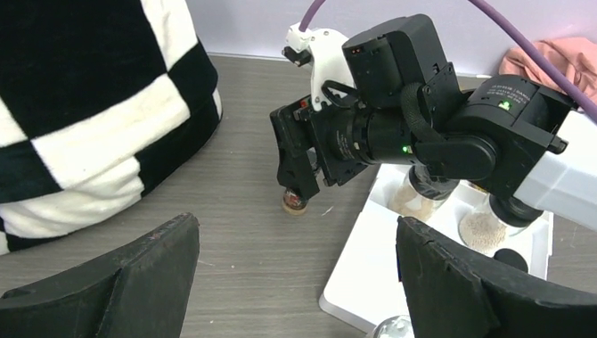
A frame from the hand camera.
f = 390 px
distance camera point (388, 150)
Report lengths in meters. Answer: 0.326
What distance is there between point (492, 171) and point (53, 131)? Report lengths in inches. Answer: 14.7
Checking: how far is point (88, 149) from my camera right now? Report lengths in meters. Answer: 0.382
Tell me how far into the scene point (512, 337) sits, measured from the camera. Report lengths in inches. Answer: 2.6
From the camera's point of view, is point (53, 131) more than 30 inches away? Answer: nope
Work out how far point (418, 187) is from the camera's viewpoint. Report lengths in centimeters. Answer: 49.4
